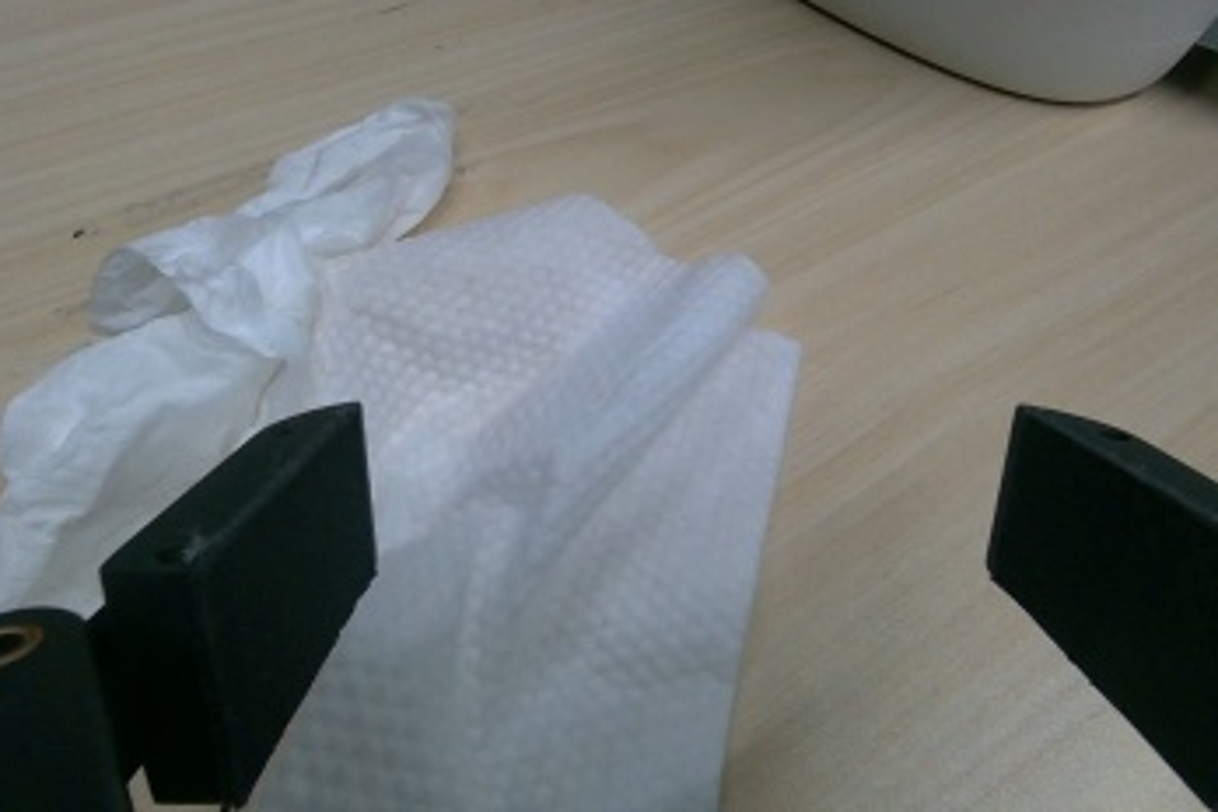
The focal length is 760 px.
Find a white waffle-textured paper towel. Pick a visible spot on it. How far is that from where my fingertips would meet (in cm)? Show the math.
Where the fingertips would meet: pixel (680, 442), depth: about 11.4 cm
White waffle-textured paper towel: pixel (568, 379), depth: about 16.5 cm
Ahead = object depth - fingertip depth = 16.5 - 11.4 = 5.1 cm
Right of the fingertips: about -2.0 cm
Down from the fingertips: about -1.0 cm
Distance = sqrt(ahead^2 + right^2 + down^2) = sqrt(5.1^2 + (-2.0)^2 + (-1.0)^2) = 5.6 cm
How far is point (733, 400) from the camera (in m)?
0.17
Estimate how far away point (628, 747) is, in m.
0.12
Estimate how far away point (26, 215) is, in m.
0.18
